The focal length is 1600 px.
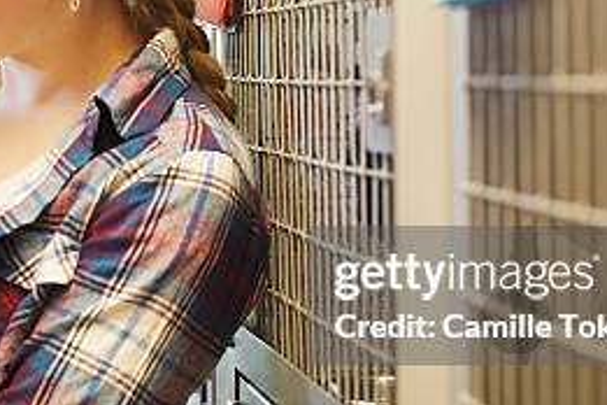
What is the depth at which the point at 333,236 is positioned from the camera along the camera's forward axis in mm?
1157

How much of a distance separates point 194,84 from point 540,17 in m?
0.63

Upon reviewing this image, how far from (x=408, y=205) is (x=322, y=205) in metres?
0.28

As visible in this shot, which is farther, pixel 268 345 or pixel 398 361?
pixel 268 345

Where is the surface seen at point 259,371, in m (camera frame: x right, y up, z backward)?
(-0.04, -0.15, -1.43)

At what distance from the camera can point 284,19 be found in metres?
1.30

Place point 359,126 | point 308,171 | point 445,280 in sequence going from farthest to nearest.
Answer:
point 308,171
point 359,126
point 445,280

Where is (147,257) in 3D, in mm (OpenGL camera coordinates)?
(-114, -40, -1174)

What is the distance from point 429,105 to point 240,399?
66 cm

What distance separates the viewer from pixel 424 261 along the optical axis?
90 centimetres

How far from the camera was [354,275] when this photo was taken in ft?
3.55

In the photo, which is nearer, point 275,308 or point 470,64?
point 470,64

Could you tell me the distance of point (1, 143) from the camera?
1.41m

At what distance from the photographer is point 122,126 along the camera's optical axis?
128 cm

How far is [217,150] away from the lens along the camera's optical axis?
1.22 meters

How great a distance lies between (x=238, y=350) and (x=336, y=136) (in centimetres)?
44

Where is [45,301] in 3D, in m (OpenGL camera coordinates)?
(-0.20, -0.08, -1.22)

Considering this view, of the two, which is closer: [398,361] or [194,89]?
[398,361]

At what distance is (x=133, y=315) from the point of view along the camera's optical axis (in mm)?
1171

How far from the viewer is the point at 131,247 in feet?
3.86

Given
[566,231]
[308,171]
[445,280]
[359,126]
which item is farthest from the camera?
[308,171]

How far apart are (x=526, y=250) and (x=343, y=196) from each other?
13.7 inches

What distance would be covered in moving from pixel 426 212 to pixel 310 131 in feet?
1.12
